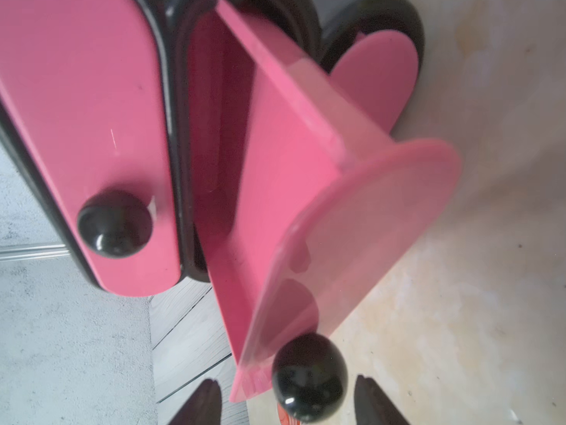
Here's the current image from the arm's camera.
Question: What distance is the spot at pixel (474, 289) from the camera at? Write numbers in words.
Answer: one hundred thirteen millimetres

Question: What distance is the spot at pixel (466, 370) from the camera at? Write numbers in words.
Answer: one hundred seventeen millimetres

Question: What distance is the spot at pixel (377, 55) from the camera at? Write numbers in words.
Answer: one hundred sixteen millimetres

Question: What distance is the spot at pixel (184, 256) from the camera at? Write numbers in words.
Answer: one hundred seventy-eight millimetres

